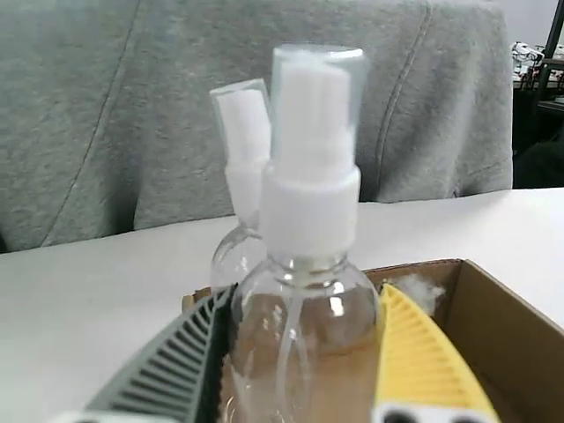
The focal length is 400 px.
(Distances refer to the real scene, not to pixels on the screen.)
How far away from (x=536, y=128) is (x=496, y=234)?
1534 mm

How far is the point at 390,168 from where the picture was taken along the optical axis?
42.4 cm

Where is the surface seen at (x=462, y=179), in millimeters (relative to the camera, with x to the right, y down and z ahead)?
(201, -40, 449)

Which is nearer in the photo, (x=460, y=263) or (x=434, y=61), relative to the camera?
(x=460, y=263)

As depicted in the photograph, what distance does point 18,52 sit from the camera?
0.29 metres

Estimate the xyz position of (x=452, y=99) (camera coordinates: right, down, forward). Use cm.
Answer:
(17.0, -11.6, 40.0)

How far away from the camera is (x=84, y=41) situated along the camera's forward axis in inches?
11.76

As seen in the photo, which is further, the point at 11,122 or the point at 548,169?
the point at 548,169

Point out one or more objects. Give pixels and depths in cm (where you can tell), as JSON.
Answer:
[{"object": "grey cloth", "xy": [89, 115], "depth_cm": 32.3}, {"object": "clear bottle", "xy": [308, 203]}]

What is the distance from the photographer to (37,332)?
0.25 meters

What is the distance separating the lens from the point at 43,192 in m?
0.34

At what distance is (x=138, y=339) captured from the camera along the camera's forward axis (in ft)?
0.81

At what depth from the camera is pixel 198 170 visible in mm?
361

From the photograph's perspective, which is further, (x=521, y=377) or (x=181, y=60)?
(x=181, y=60)

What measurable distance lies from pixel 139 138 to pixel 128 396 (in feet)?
0.97

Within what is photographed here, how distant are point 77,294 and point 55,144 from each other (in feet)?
0.42

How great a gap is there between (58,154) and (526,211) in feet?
1.46

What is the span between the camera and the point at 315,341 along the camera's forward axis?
0.10 m
